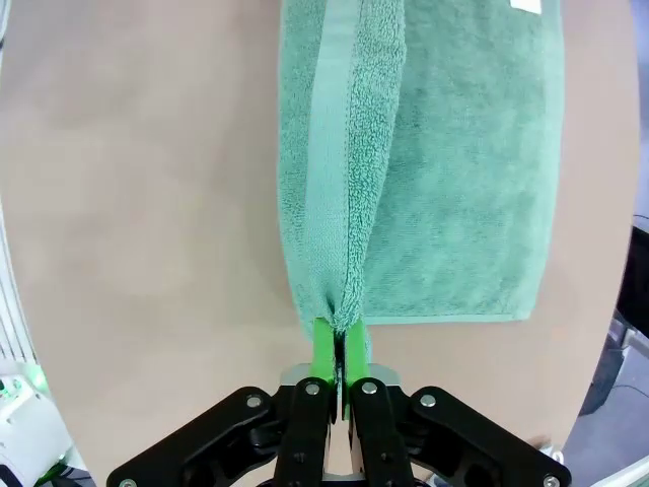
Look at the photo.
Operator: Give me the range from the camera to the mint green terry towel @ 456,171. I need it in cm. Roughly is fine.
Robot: 25 centimetres
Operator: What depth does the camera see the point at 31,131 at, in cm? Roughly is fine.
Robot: 23 centimetres
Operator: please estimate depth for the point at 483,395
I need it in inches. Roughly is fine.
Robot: 12 inches
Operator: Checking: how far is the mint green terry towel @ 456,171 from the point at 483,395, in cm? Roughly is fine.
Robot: 21 centimetres
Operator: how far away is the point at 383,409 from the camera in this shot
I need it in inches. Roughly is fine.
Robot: 4 inches
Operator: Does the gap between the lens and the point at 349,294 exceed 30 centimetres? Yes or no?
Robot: no
